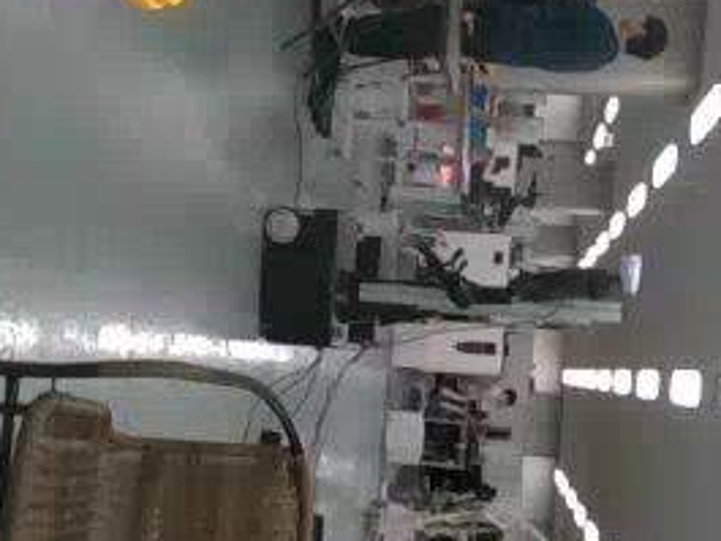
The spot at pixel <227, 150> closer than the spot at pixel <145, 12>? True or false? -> False
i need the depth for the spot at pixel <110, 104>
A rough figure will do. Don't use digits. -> Two hundred eighty-three centimetres
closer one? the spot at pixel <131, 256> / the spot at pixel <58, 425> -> The spot at pixel <58, 425>
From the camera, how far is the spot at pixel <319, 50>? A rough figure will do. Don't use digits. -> Five hundred thirty-six centimetres
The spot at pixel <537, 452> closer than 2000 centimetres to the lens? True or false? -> True
